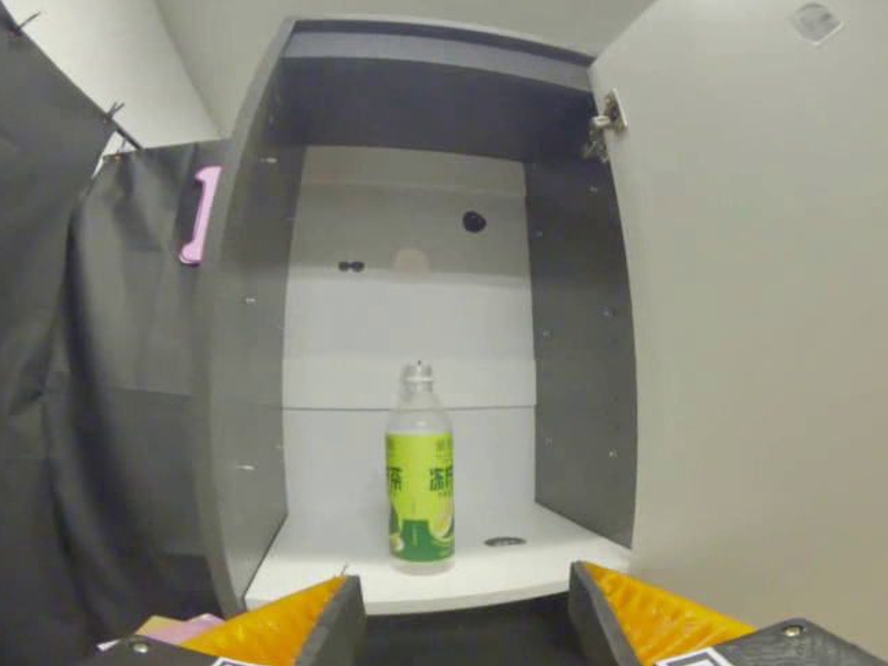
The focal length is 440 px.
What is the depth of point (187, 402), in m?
0.822
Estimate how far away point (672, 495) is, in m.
0.328
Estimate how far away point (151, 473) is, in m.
0.765
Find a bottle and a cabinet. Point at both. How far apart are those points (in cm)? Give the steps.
Bottle: at (417, 466), depth ≈ 36.8 cm
Cabinet: at (413, 310), depth ≈ 64.1 cm
Offset across the image ≈ 18.1 cm
Depth offset = 64.1 − 36.8 = 27.3 cm
Total distance = √(offset across the image² + depth offset²) = √(18.1² + 27.3²) = 32.8 cm
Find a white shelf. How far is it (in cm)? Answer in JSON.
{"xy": [457, 580], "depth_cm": 35.4}
